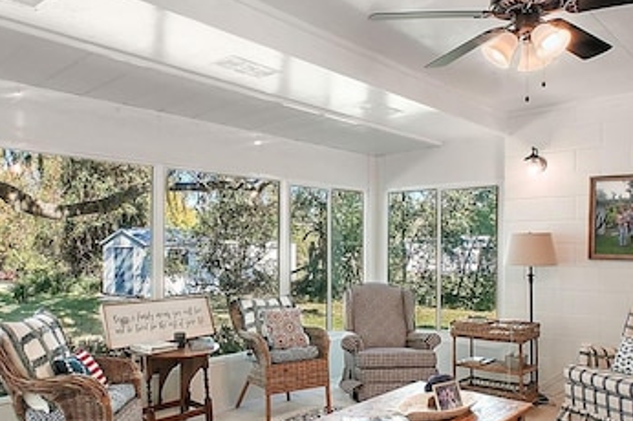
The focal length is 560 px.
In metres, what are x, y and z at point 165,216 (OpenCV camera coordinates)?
(-1.22, 0.06, 4.46)

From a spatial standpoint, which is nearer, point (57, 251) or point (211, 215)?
point (57, 251)

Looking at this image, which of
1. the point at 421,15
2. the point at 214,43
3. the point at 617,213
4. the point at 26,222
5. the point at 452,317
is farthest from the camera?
the point at 452,317

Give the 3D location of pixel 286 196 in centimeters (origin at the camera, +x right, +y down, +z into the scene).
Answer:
(-31, -13, 553)

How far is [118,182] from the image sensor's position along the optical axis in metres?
4.19

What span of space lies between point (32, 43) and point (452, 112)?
307 centimetres

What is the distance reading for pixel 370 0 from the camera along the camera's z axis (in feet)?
9.57

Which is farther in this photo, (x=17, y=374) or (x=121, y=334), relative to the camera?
(x=121, y=334)

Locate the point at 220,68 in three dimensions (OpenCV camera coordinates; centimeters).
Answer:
(-58, -83, 337)

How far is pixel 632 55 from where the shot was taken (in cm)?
387

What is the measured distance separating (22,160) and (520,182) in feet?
13.8

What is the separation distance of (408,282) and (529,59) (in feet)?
12.5

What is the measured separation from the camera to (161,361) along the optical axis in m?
3.87

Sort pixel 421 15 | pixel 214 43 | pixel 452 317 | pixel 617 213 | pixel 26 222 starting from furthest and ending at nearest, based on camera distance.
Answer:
pixel 452 317 > pixel 617 213 > pixel 26 222 > pixel 214 43 > pixel 421 15

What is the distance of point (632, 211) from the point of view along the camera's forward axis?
476 cm

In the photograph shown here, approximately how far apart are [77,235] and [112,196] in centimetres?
40

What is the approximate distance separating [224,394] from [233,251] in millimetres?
1258

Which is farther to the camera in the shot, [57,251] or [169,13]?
[57,251]

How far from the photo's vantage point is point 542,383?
5.08 meters

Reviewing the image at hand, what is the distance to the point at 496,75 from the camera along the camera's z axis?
4242mm

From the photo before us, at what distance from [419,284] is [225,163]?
2.61 metres

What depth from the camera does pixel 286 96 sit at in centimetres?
402

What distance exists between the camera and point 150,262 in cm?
437
